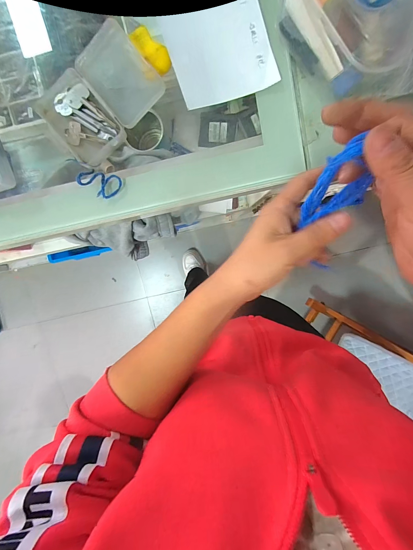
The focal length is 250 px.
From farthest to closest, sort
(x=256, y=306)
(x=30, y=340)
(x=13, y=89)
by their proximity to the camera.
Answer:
(x=30, y=340) > (x=256, y=306) > (x=13, y=89)

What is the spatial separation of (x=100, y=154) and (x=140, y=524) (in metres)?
0.353

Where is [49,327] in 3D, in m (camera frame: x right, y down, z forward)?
(-0.985, 0.331, 1.564)

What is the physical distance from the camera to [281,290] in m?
1.183

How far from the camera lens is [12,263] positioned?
1205 mm

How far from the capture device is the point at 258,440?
166mm

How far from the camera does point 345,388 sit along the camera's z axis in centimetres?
21.6

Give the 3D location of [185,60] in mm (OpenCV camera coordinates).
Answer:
(-24, -251, 292)

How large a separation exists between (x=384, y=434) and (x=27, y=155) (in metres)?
0.805

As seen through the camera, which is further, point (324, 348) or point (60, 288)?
point (60, 288)

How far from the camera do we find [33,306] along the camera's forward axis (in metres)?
1.449

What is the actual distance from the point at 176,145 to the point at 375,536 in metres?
0.616

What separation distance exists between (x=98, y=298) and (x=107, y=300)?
6.7 cm

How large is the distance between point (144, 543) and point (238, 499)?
52 mm

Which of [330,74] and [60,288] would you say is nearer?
[330,74]

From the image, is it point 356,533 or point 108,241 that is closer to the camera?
point 356,533

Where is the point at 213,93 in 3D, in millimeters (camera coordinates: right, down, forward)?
(9, -218, 299)

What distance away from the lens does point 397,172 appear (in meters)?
0.135

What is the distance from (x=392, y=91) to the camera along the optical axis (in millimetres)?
285

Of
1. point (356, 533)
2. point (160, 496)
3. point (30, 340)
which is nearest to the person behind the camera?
point (356, 533)

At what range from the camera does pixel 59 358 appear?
65.37 inches

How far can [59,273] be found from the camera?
155.1cm

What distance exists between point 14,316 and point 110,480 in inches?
60.37
